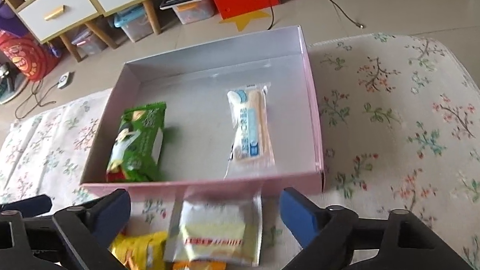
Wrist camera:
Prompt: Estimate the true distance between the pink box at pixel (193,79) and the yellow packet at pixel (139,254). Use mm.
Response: Around 244 mm.

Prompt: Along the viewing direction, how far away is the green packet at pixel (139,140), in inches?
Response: That's 12.4 in.

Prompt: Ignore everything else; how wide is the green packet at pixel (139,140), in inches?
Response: 2.1 in wide.

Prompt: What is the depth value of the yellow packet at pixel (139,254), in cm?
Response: Around 25.6 cm.

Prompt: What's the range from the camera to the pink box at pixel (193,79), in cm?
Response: About 41.2 cm.

